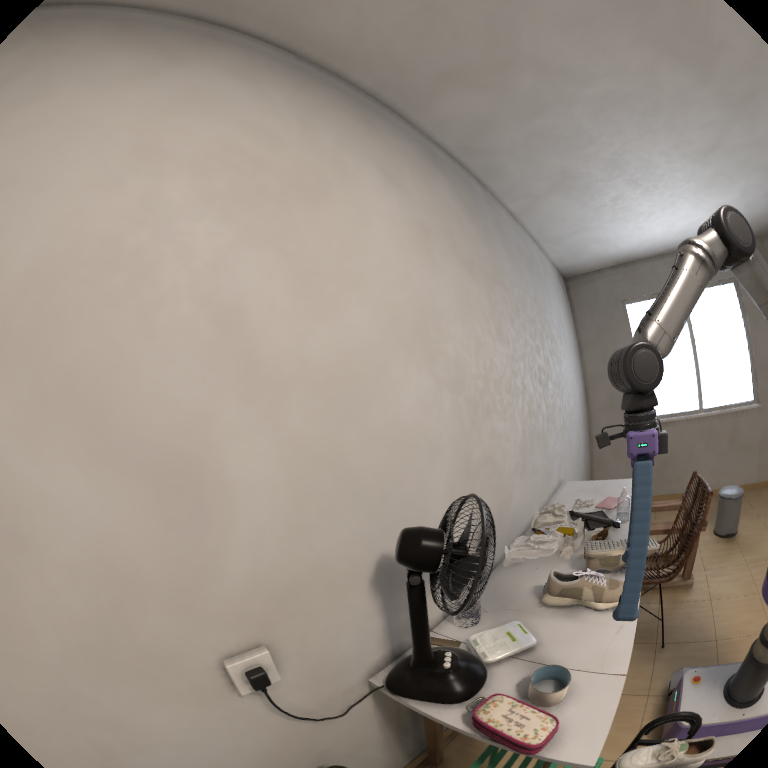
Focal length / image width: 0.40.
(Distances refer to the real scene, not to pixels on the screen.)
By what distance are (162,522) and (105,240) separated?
421 mm

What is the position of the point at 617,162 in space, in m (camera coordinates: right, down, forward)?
(1.327, -1.259, 1.070)

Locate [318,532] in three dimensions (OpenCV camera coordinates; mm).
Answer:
(-117, 265, 500)

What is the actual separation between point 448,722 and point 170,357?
32.47 inches

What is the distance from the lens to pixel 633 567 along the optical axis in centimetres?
31.2

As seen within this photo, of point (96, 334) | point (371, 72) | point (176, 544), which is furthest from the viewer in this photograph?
point (371, 72)

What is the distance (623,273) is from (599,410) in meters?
1.52

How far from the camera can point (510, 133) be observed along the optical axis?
1.03 meters

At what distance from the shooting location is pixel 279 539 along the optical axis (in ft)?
1.46

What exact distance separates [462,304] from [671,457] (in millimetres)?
3126

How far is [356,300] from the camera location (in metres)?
0.65

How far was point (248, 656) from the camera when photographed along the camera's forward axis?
33.4 centimetres

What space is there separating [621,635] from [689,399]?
3084mm

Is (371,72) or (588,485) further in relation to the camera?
(588,485)

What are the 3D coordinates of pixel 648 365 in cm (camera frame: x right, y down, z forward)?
(41.6, -2.9, 36.0)

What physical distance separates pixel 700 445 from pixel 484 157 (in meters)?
3.31

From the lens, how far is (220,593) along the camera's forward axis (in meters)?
0.35

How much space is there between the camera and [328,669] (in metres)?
0.44

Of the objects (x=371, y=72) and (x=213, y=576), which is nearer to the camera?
(x=213, y=576)

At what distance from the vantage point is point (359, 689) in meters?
0.47

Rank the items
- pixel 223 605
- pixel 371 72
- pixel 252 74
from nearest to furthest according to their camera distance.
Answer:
pixel 223 605 → pixel 252 74 → pixel 371 72

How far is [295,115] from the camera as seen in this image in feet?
1.87

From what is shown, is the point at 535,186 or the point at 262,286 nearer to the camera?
the point at 262,286
